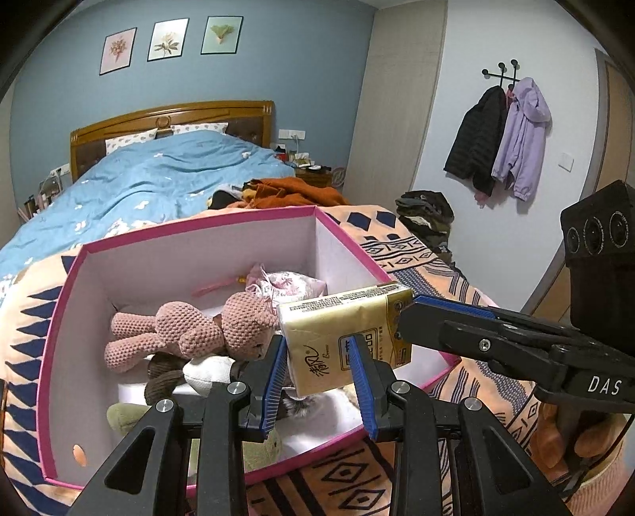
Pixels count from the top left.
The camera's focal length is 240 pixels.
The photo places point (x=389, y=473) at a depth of 16.5 centimetres.
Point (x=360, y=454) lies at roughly 17.9 centimetres from the camera.
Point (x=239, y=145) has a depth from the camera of 145.1 centimetres.
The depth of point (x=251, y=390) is 7.8 centimetres.
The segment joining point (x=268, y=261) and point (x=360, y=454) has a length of 25.0 centimetres.
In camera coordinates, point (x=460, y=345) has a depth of 8.4 centimetres.
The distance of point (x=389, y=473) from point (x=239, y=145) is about 180.6 centimetres.
